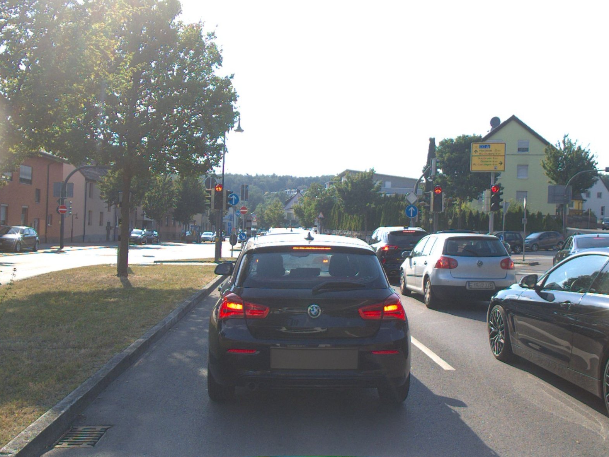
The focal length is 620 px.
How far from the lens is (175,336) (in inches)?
344

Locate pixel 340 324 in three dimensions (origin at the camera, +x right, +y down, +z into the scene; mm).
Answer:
(278, 710, 4873)

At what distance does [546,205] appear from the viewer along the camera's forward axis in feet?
226

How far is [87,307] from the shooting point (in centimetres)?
1079

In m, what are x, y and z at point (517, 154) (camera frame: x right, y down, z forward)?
(23.53, -7.77, 69.80)

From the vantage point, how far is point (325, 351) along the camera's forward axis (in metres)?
5.00

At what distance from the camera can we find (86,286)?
1452 cm

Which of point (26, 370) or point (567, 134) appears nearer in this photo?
point (26, 370)

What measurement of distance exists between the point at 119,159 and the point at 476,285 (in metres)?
9.31

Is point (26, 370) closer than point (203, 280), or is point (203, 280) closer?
point (26, 370)

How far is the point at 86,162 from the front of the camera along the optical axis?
18.6 metres

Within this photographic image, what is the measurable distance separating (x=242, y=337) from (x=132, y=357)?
241 centimetres

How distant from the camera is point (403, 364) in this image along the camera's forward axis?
16.1 ft

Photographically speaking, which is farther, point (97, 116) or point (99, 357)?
point (97, 116)

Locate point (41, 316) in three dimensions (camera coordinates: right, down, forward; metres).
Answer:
(-4.03, 1.29, 9.44)

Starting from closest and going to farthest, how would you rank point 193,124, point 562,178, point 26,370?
point 26,370 → point 193,124 → point 562,178

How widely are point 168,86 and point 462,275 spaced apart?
814 centimetres

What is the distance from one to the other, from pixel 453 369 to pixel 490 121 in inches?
2896

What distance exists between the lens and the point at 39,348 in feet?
22.8

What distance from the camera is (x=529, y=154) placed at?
69.6 meters

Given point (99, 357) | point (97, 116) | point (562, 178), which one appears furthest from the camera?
point (562, 178)

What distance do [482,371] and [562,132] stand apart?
58.6 m

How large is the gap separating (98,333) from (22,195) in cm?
4351
